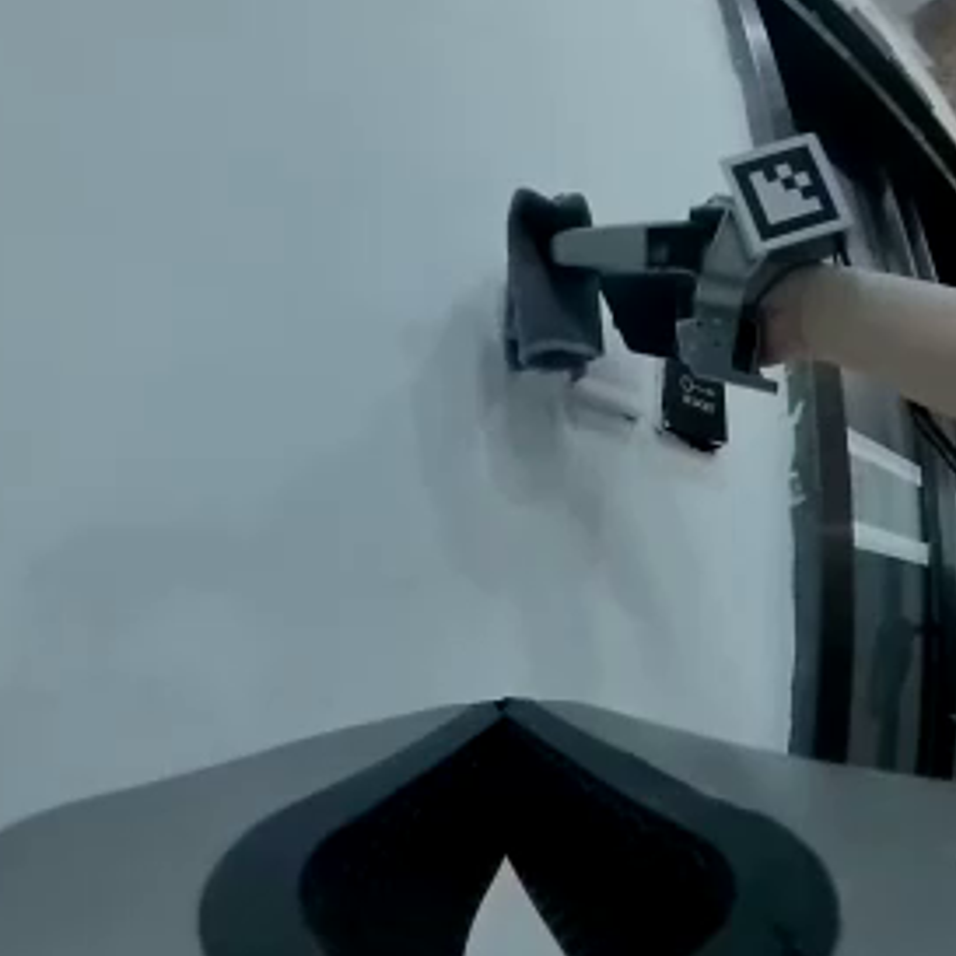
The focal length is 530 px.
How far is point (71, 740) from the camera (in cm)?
20.6
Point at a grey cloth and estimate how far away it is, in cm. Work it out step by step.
Location: (551, 309)
Edges: (555, 197), (555, 369)
Span in the image = 369 - 197 = 172 px
True span ~ 11.7 cm
Distance from the camera = focal length * true span / span in the image = 530 * 11.7 / 172 = 36.1 cm
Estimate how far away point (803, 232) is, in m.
0.264
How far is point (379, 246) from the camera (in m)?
0.364
